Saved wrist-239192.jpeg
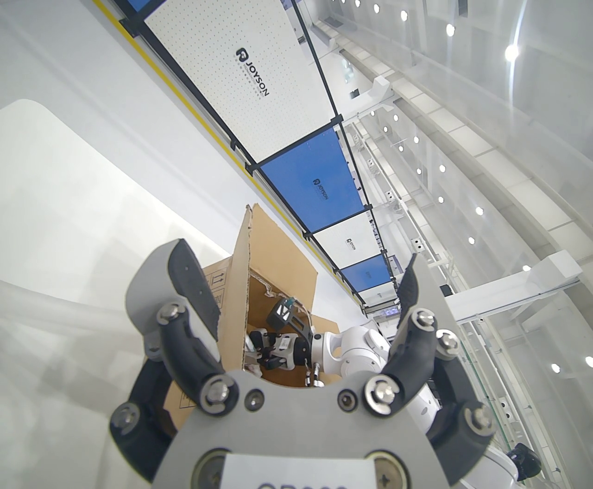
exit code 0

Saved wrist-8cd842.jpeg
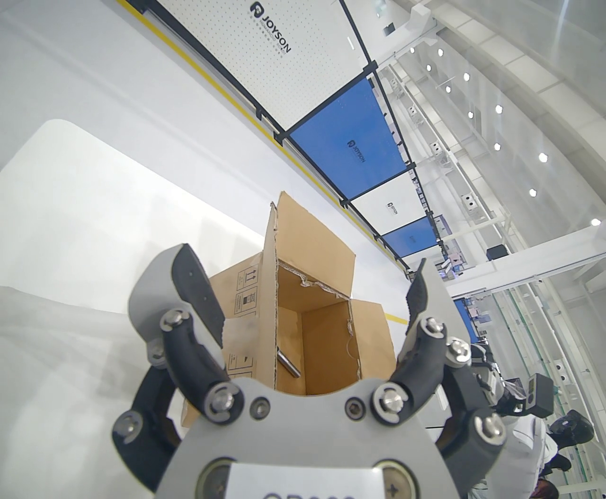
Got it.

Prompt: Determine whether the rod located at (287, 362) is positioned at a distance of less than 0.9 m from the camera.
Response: Yep

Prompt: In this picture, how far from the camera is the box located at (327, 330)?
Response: 0.58 m

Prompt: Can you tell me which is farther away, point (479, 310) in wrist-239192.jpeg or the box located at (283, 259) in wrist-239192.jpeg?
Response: Point (479, 310) in wrist-239192.jpeg

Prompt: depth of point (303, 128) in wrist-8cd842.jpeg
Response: 2.36 m

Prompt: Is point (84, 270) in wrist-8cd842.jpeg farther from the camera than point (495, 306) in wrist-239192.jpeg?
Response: Nope

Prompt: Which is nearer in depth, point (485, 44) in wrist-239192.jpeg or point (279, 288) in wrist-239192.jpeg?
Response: Point (279, 288) in wrist-239192.jpeg

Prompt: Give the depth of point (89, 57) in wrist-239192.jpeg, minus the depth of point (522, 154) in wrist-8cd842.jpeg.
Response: -4.95 m

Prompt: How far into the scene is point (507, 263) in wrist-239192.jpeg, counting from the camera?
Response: 6.31 m

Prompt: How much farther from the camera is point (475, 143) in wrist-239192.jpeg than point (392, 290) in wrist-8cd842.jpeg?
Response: 2.50 m

